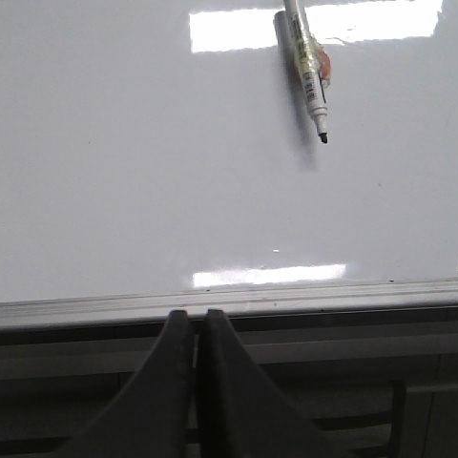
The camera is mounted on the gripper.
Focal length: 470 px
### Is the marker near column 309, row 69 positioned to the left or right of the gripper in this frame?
Right for the marker near column 309, row 69.

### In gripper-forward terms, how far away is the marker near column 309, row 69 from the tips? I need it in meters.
About 0.27 m.

